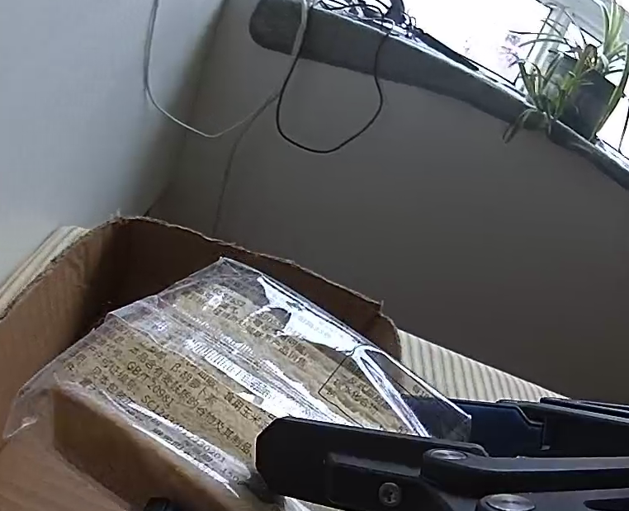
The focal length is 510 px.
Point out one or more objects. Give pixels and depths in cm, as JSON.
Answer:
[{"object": "potted plant", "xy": [582, 67], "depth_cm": 64.4}, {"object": "grey sill", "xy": [382, 42], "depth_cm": 64.6}]

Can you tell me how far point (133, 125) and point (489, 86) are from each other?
0.47 m

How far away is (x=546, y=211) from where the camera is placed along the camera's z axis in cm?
72.7

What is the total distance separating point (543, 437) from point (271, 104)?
24.28 inches

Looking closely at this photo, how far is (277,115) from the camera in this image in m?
0.69

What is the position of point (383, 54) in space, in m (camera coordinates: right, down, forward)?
(0.093, -0.278, 0.654)

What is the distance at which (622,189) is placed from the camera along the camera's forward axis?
70.2 centimetres

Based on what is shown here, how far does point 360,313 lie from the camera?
281 mm

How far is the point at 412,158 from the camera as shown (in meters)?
0.71

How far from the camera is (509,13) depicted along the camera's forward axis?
50.46 inches

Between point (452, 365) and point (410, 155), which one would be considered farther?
point (410, 155)

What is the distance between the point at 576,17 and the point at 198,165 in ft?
3.97

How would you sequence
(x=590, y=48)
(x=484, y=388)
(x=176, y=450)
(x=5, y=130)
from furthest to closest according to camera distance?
(x=590, y=48), (x=484, y=388), (x=5, y=130), (x=176, y=450)

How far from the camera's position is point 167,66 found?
0.51 meters

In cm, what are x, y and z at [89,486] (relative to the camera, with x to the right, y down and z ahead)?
(-9.7, 9.5, 18.5)

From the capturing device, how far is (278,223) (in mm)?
757

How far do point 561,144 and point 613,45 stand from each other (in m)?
0.24

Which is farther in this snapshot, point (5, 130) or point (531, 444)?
point (5, 130)
